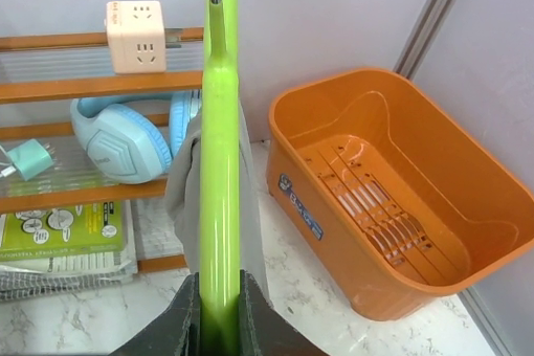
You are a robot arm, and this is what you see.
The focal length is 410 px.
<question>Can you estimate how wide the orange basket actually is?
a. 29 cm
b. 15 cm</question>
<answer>a. 29 cm</answer>
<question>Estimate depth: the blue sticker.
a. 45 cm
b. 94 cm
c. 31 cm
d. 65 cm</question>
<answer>d. 65 cm</answer>
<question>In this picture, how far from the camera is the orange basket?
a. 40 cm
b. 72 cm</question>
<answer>b. 72 cm</answer>
